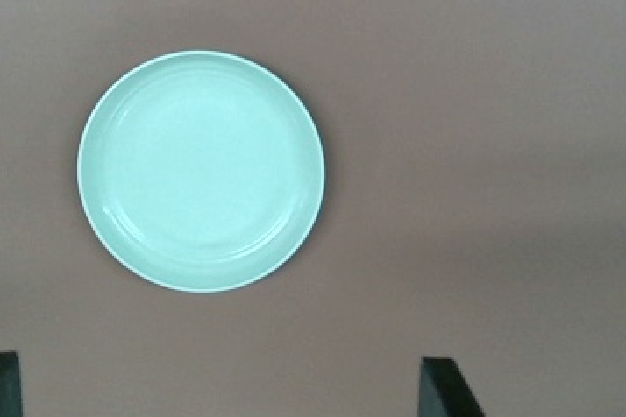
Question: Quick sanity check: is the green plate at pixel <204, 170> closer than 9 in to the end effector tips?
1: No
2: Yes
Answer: 1

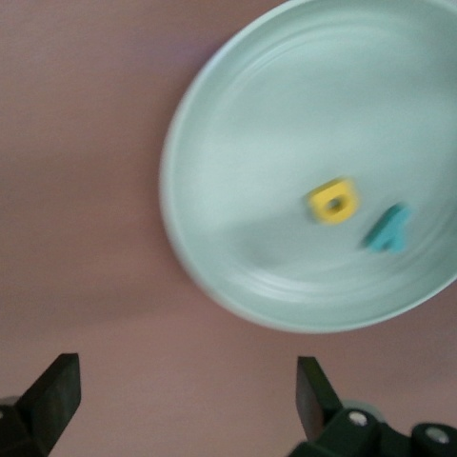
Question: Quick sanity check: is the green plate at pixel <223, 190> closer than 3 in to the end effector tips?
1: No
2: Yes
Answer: 1

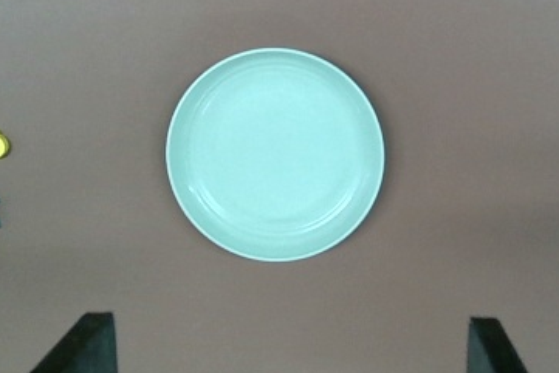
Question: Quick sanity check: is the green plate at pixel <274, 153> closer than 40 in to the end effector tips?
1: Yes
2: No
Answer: 1

